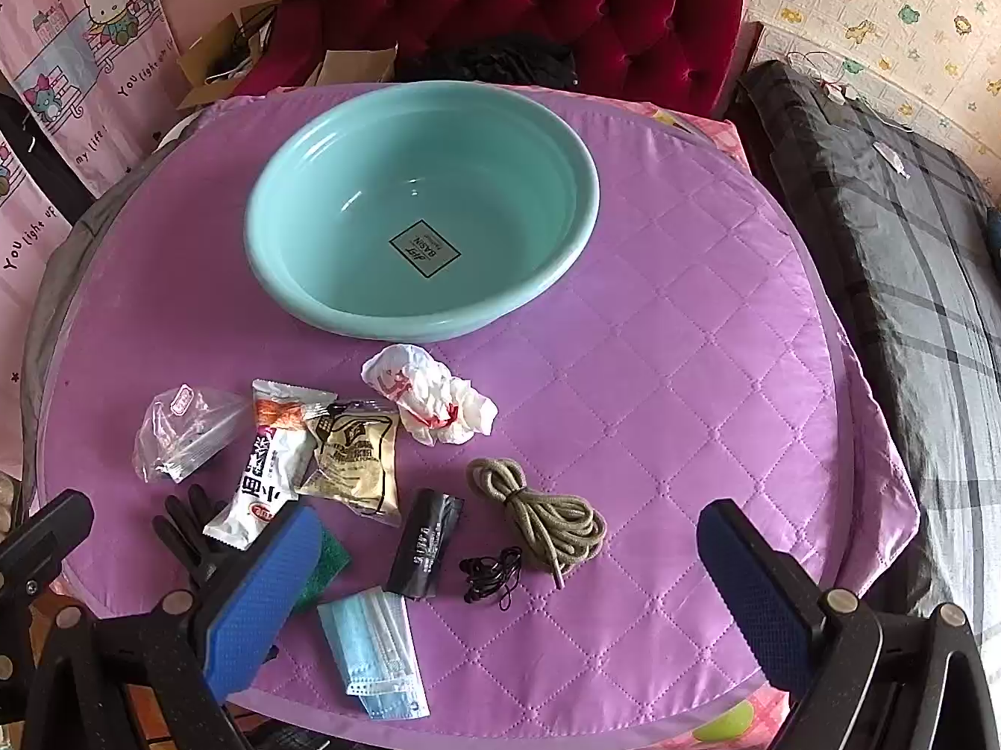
Question: Turn the image a quarter turn anticlockwise: which of the blue face mask or the beige packet located at (356,458) is then nearer the right-hand edge? Answer in JSON.
Answer: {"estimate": "the blue face mask"}

Question: If someone viewed this photo upside down, would the white snack packet located at (263,487) look higher than the blue face mask to them? Answer in JSON.
Answer: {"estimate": "no"}

Question: Is the black glove neither right of the centre nor in the exact middle of the photo? Answer in JSON.
Answer: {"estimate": "yes"}

Question: If the beige packet located at (356,458) were turned to face the black glove, would it be facing to the right or left in the photo? Answer in JSON.
Answer: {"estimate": "left"}

Question: After turning the image 90 degrees counterclockwise, is the white snack packet located at (263,487) below or above the black roll? Answer in JSON.
Answer: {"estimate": "below"}

